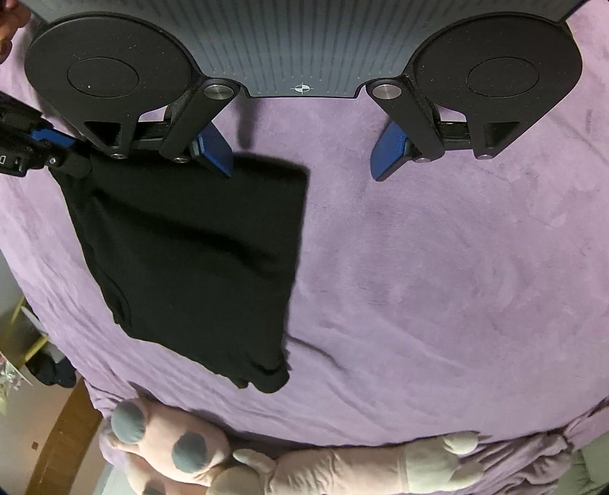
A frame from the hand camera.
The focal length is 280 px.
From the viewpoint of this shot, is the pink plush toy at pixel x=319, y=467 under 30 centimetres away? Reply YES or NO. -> NO
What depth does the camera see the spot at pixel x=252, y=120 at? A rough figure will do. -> 15 centimetres
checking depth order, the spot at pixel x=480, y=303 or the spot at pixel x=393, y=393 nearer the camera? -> the spot at pixel x=480, y=303
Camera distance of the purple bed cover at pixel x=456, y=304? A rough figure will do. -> 21 centimetres
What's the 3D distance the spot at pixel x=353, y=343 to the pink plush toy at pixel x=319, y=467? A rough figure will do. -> 45 centimetres
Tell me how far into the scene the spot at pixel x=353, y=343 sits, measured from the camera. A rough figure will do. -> 27 centimetres
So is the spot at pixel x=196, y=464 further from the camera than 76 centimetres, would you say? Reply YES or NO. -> NO
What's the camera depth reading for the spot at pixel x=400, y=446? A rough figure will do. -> 47 centimetres
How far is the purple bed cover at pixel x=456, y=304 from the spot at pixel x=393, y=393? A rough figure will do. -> 19 centimetres
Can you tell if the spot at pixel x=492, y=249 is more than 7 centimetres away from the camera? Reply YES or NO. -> YES
